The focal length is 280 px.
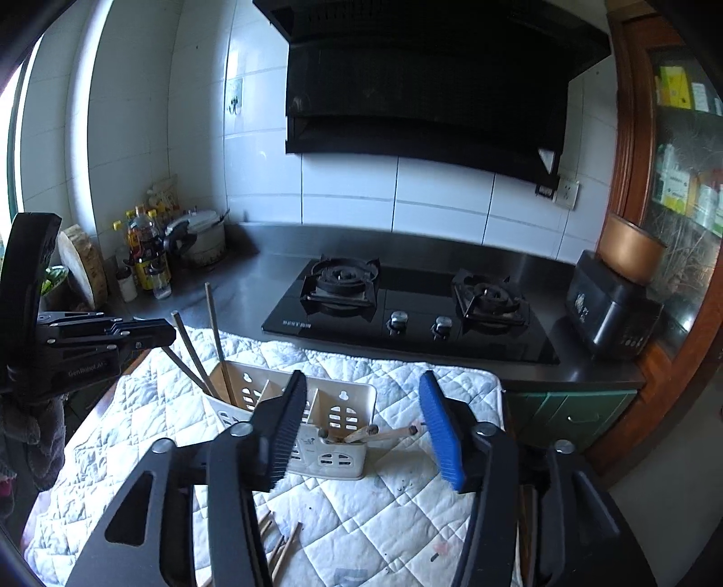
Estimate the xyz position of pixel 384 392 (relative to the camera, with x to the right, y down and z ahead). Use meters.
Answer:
(0.042, 0.146, 0.462)

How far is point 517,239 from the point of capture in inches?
34.41

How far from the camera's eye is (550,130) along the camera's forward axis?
578 mm

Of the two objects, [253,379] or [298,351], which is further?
[298,351]

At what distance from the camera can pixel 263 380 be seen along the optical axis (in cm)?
31.9

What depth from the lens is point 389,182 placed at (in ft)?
2.816

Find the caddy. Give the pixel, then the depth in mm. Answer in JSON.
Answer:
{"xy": [335, 407], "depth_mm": 321}

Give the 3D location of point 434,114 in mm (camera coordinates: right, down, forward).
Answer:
(213, -554, 640)

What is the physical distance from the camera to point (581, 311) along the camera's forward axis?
0.613 meters

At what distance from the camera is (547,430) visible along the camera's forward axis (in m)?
0.597

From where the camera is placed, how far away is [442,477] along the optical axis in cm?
32.8

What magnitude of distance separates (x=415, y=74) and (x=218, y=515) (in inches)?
35.80

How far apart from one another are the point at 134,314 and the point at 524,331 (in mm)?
1135

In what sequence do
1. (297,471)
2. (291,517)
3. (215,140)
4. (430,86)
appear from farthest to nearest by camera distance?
1. (215,140)
2. (430,86)
3. (297,471)
4. (291,517)

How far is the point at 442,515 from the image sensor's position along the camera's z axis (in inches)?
10.92

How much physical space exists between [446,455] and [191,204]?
4.203 feet

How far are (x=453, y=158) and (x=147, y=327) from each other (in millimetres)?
847

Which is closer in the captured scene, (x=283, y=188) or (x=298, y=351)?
(x=298, y=351)
